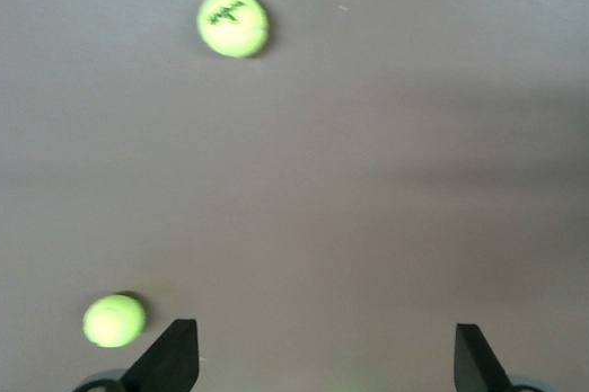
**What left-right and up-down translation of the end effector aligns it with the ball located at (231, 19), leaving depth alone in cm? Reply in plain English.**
Move 11.6 centimeters left and 20.5 centimeters up to align with the ball located at (231, 19).

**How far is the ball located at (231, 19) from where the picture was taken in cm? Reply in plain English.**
It's 44.8 centimeters away.

